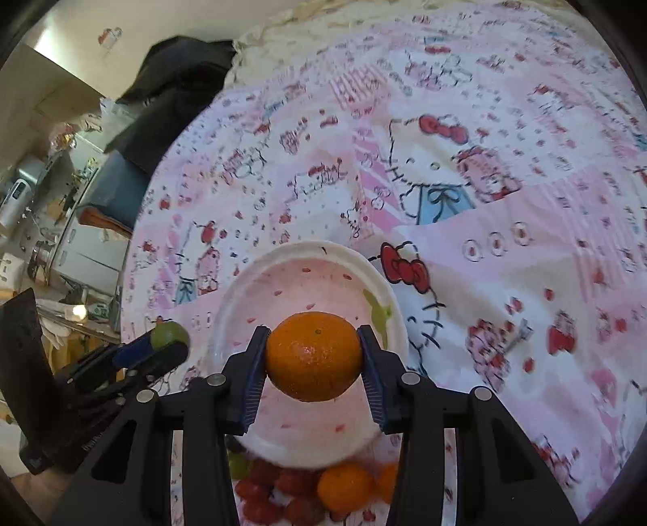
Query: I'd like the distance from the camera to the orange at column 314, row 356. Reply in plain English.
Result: Around 3.7 inches.
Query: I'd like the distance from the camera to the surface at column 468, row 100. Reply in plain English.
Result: Close to 7.4 inches.
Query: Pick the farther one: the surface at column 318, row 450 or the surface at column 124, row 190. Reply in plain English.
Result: The surface at column 124, row 190 is further away.
